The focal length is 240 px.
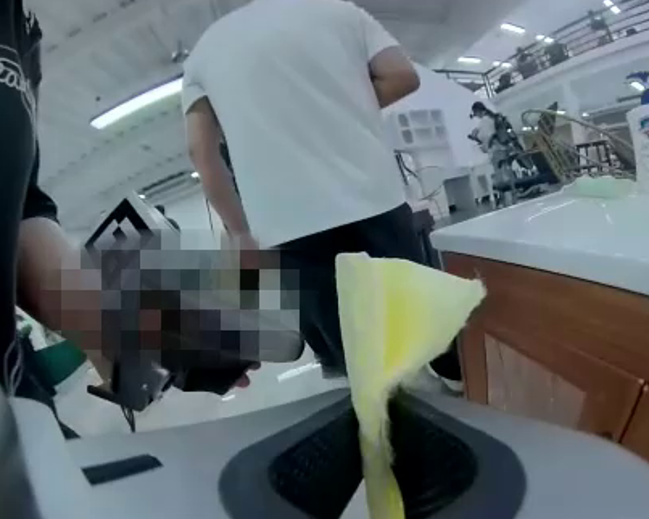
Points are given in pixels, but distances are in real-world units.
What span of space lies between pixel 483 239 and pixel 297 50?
59.5cm

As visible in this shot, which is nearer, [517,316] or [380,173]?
[517,316]

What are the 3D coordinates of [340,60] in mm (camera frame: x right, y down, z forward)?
(16, -483, 503)

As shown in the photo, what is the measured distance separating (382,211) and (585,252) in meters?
0.484

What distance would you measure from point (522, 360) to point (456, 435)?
277 mm

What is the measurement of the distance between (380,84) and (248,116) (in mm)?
345

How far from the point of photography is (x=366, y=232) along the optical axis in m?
0.605

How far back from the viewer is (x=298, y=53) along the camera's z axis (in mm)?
491

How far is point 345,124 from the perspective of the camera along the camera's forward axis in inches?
21.31

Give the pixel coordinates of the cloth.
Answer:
(380, 332)

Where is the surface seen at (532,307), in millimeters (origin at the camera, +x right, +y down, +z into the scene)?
(206, 49, 185)

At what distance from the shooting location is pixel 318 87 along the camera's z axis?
51.8cm

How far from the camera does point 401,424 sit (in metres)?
0.080

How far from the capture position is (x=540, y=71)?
10.198 ft

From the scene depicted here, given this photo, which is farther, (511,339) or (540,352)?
(511,339)

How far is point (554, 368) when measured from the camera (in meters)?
0.168

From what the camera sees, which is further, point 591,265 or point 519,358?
point 519,358

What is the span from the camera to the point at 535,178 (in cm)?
132.5
